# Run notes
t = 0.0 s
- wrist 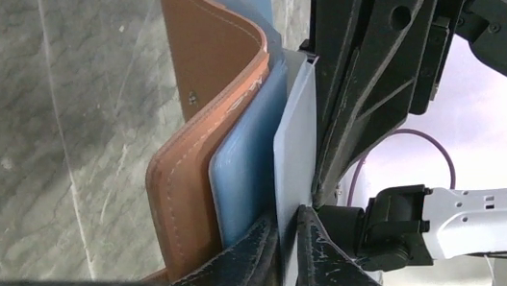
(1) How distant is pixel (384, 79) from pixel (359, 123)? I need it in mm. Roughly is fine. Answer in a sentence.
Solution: I'd say 25 millimetres.
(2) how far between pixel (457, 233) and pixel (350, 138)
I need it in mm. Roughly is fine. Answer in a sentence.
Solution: They're about 279 millimetres apart.
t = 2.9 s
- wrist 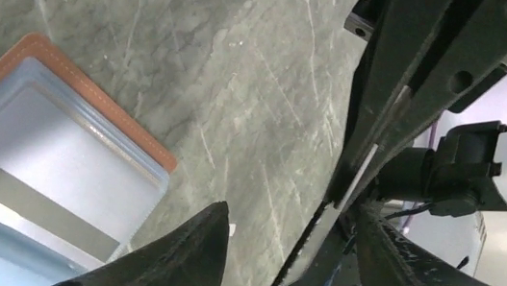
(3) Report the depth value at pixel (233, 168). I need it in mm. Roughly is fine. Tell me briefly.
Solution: Approximately 317 millimetres.
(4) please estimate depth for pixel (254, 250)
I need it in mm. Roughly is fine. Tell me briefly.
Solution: 337 millimetres.
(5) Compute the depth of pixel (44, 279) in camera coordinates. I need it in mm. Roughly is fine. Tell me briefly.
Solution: Estimated at 214 millimetres.
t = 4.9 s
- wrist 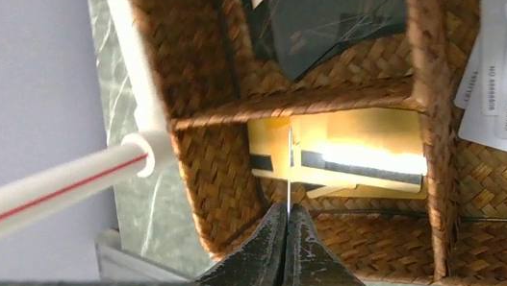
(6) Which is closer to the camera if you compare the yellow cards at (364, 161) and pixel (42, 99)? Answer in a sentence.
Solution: Pretty sure it's the yellow cards at (364, 161).
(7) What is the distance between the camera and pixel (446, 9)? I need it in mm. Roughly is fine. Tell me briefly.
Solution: Depth: 225 millimetres.
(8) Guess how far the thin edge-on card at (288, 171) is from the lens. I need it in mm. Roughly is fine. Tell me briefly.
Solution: Depth: 307 millimetres.
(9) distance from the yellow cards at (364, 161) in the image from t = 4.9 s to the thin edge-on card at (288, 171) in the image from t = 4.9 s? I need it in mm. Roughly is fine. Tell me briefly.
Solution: Roughly 60 millimetres.
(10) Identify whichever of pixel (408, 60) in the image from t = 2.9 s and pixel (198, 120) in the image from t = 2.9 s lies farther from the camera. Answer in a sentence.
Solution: Pixel (198, 120) in the image from t = 2.9 s, it's more distant.
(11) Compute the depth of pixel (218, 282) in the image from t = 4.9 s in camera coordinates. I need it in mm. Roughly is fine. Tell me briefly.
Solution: Depth: 79 millimetres.
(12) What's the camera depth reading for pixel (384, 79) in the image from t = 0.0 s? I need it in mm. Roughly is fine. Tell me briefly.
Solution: Somewhere near 188 millimetres.
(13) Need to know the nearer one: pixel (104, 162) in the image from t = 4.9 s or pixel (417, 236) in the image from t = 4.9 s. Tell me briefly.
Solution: Should be pixel (417, 236) in the image from t = 4.9 s.
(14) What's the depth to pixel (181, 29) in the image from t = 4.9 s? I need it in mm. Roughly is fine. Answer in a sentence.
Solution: The camera is 273 millimetres from pixel (181, 29) in the image from t = 4.9 s.
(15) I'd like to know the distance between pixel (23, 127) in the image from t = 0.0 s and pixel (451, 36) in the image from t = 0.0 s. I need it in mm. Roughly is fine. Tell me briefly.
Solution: Around 200 millimetres, point to point.
